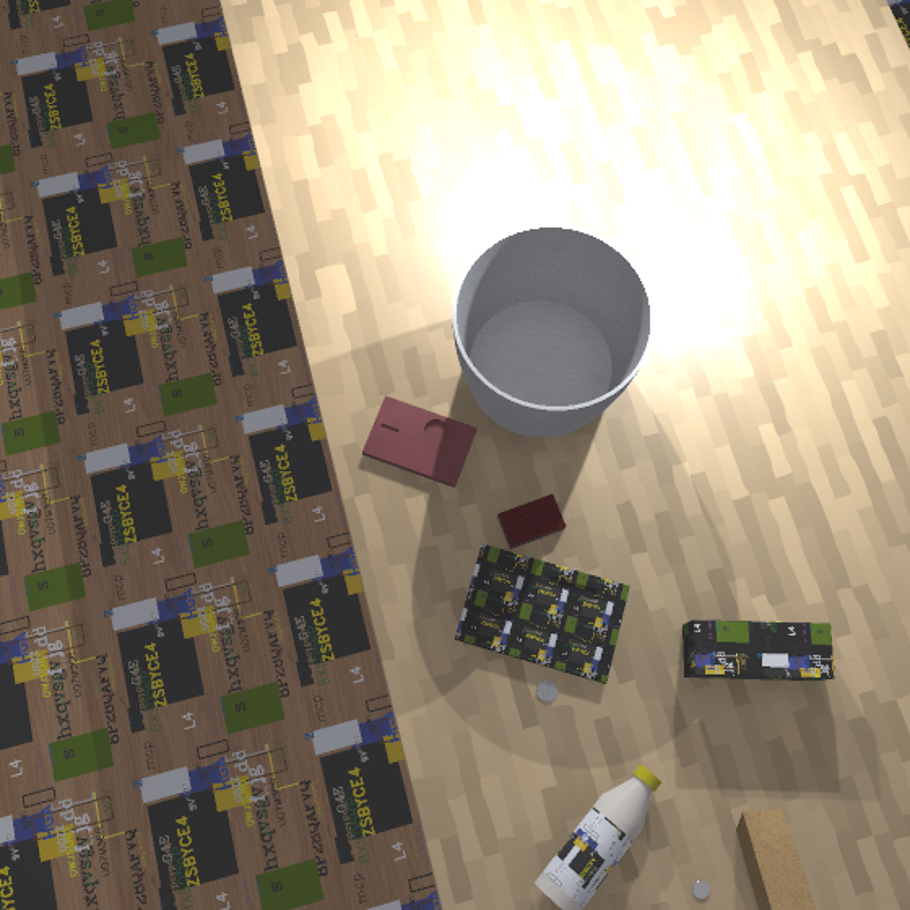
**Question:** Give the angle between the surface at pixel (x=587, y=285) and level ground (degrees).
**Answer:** 82

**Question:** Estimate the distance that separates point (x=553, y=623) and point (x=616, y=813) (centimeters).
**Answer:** 21.8

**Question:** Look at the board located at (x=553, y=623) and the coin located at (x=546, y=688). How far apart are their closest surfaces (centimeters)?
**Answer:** 1.4

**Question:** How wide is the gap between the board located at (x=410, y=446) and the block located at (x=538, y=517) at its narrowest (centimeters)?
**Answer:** 6.3

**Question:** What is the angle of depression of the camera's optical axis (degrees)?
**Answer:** 74

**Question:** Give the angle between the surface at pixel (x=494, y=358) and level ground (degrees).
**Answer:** 0

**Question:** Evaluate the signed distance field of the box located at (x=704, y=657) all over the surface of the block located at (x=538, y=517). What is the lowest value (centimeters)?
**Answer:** 17.8

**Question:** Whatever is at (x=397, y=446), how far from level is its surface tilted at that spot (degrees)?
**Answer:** 0

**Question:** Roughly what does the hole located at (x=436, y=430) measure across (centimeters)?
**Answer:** 3.1

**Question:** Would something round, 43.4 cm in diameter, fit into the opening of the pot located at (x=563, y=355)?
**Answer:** no

